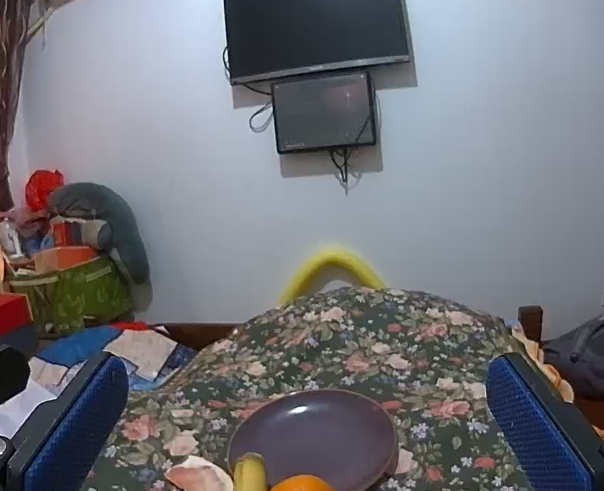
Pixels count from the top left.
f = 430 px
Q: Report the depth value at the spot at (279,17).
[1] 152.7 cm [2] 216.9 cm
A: [1] 152.7 cm
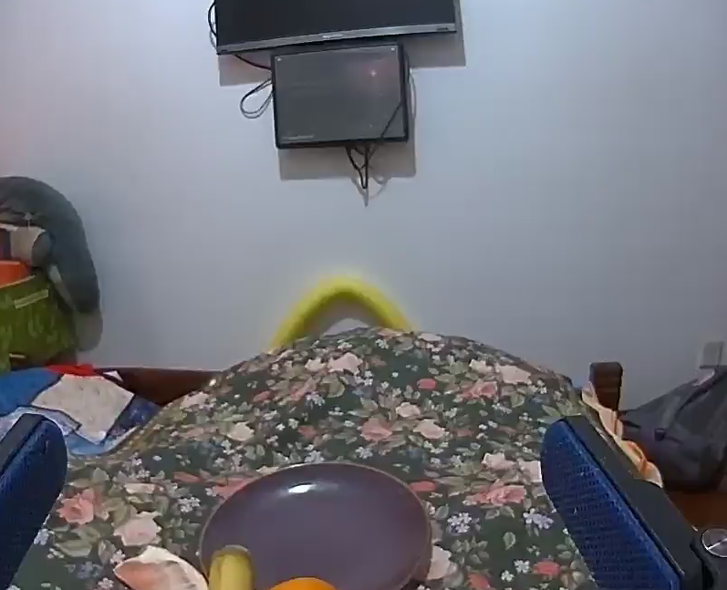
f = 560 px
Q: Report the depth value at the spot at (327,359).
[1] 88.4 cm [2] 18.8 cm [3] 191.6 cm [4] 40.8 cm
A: [1] 88.4 cm
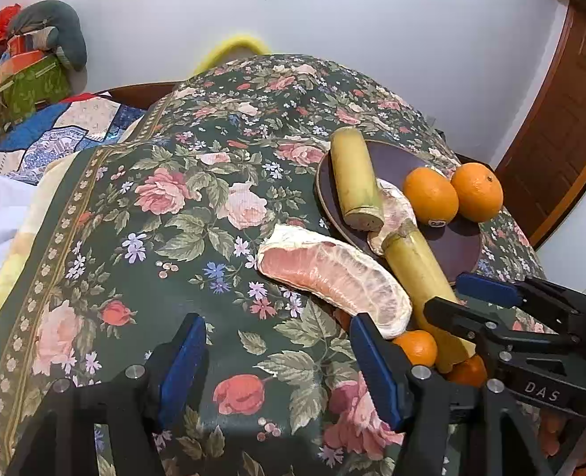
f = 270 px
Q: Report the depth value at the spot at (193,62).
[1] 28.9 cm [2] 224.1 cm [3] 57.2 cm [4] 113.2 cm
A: [4] 113.2 cm
